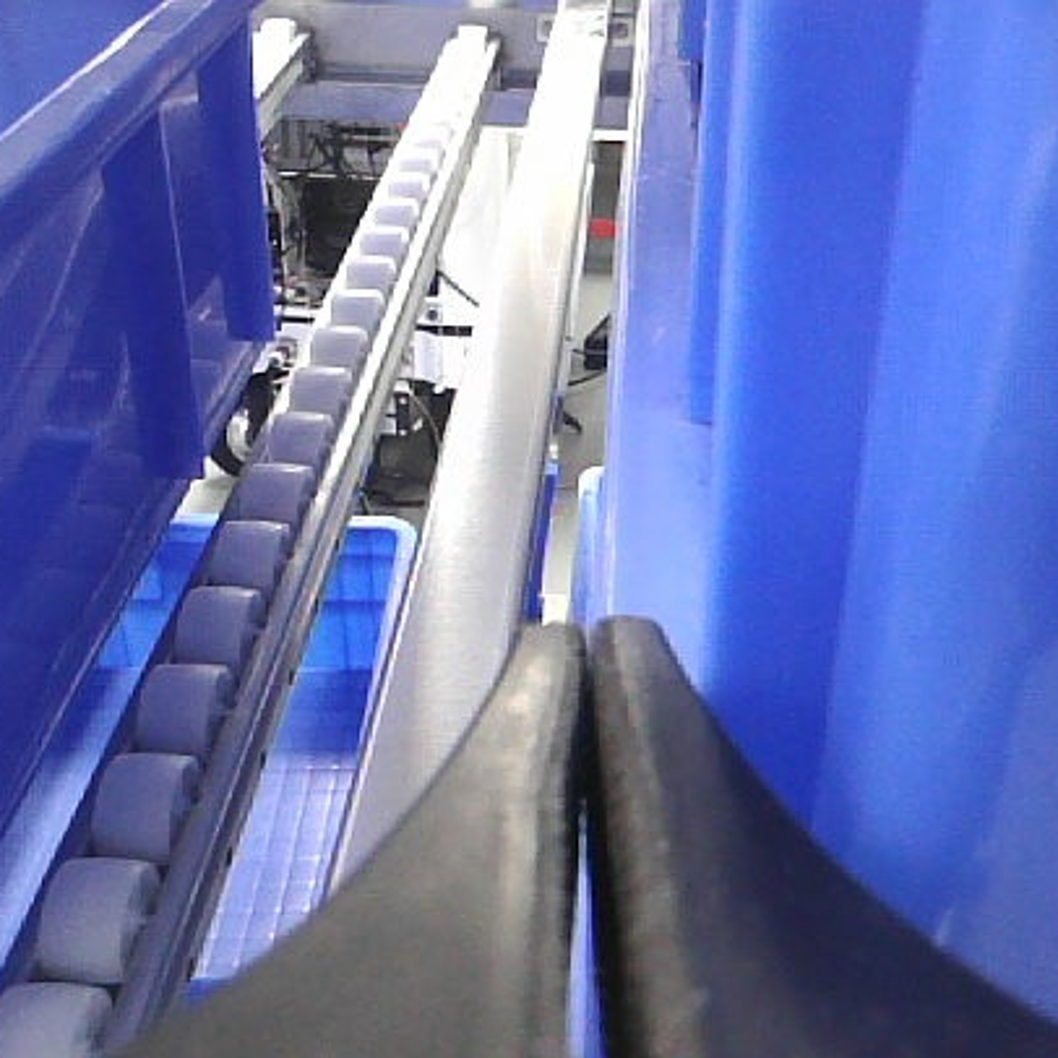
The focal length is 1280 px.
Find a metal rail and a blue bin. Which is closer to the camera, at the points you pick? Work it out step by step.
Metal rail: pixel (462, 616), depth: about 38.7 cm
Blue bin: pixel (9, 246), depth: about 29.0 cm
Compare the depths: 29.0 < 38.7
Closer: blue bin
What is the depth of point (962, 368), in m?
0.10
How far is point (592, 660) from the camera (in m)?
0.11
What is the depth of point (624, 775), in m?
0.09
